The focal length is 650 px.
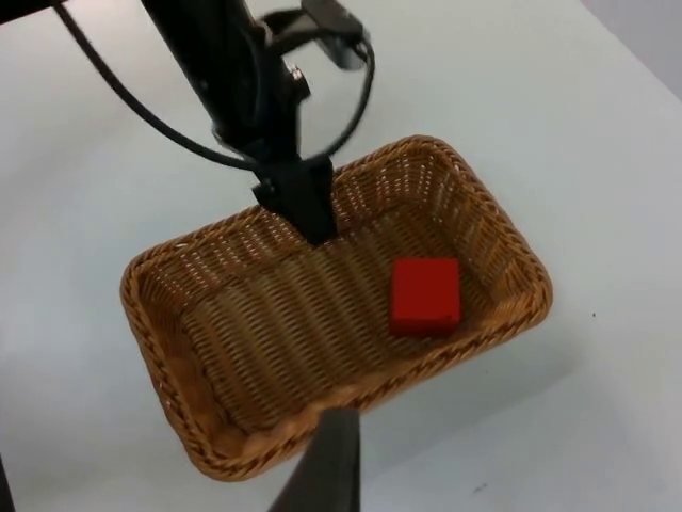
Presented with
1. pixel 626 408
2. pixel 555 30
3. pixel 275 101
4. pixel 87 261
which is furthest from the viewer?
pixel 555 30

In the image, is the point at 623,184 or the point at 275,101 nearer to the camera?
the point at 275,101

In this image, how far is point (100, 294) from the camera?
0.56 meters

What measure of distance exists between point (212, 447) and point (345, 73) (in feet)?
1.37

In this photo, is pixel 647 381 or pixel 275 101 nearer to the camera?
pixel 275 101

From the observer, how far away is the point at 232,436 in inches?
19.10

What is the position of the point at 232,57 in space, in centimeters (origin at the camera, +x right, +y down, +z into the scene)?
(-6.4, -13.0, 38.9)

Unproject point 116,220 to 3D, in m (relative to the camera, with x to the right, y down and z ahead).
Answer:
(-0.206, -0.050, 0.600)

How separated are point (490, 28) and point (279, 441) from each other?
20.19 inches

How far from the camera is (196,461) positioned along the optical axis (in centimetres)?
44.3

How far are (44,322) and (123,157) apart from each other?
0.18 meters

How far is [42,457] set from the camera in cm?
50.0

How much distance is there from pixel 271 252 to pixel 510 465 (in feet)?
0.85

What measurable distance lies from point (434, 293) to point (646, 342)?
195mm

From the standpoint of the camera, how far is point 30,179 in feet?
2.04

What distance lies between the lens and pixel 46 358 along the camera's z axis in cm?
53.7

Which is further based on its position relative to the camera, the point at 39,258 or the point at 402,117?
the point at 402,117

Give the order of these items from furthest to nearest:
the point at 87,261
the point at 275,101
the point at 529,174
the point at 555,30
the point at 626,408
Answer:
the point at 555,30 > the point at 529,174 > the point at 87,261 > the point at 626,408 > the point at 275,101

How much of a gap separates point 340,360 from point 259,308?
8.2 cm

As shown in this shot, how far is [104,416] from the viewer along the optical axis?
0.52 m

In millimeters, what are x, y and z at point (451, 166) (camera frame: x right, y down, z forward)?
(94, -92, 552)

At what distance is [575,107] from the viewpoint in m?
0.67

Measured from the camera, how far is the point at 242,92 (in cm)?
40.0
